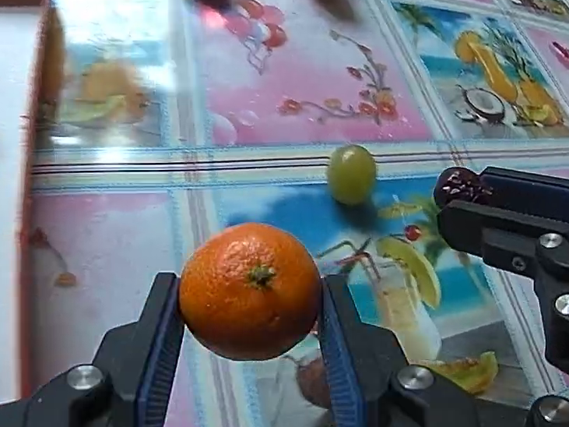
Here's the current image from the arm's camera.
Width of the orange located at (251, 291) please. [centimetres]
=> It's about 3.2 centimetres across.
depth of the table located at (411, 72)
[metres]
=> Roughly 0.281 metres from the viewpoint.
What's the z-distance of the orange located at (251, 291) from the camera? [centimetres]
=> Around 10.0 centimetres.
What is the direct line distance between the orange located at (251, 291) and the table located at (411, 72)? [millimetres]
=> Just about 222 millimetres.
